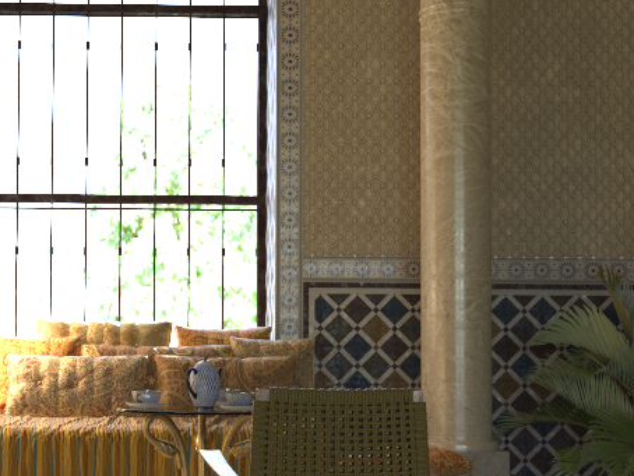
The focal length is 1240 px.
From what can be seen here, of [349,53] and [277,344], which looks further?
[349,53]

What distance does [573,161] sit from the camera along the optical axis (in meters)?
11.4

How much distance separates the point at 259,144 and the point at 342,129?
1.16 metres

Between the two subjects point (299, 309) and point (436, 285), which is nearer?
point (436, 285)

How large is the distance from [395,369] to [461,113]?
232 centimetres

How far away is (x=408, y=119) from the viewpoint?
36.9 feet

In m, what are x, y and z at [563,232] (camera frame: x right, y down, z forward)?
(2.17, -0.04, 11.32)

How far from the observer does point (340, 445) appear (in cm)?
446

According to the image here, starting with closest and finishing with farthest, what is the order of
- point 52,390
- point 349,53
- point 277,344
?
point 52,390 < point 277,344 < point 349,53

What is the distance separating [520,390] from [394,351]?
3.81 ft

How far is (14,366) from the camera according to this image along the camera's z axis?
9.90m

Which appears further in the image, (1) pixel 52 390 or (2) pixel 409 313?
(2) pixel 409 313

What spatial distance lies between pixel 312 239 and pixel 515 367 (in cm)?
213

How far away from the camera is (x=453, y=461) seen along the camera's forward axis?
8.87m

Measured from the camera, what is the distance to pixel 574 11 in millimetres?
11501

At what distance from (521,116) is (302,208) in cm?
213

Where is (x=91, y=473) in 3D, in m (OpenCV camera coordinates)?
(-1.72, 1.80, 9.27)

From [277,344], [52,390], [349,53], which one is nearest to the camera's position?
[52,390]

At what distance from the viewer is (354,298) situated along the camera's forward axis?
1102 cm

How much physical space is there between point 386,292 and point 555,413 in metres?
1.79

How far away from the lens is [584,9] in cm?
1153

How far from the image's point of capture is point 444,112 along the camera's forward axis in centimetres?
1036

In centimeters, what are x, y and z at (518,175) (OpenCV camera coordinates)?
(178, -55, 1130)
